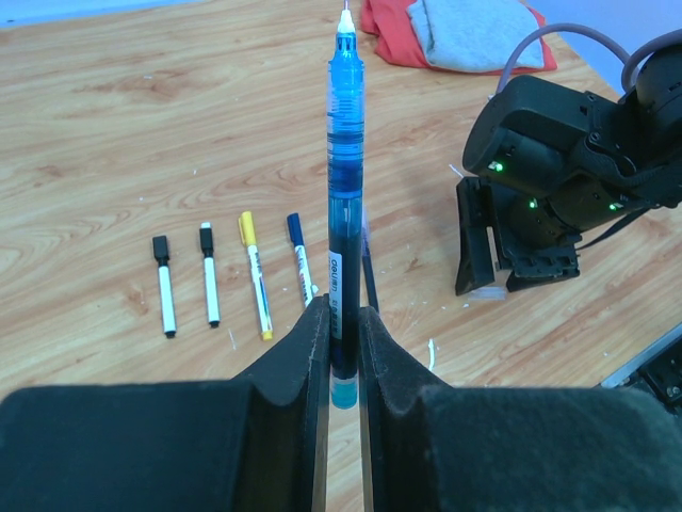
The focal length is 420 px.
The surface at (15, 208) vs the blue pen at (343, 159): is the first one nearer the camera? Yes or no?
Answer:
No
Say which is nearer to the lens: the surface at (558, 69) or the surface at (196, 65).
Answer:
The surface at (196, 65)
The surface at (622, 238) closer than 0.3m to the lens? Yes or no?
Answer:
No
